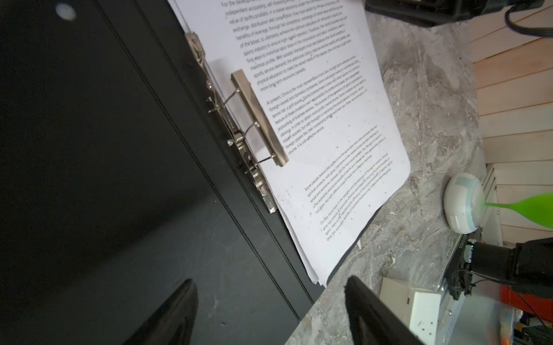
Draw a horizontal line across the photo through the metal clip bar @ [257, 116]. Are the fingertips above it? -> No.
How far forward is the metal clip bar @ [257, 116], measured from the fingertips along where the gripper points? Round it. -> Approximately 3 in.
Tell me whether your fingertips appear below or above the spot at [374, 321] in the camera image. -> Above.
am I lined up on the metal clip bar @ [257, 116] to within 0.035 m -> no
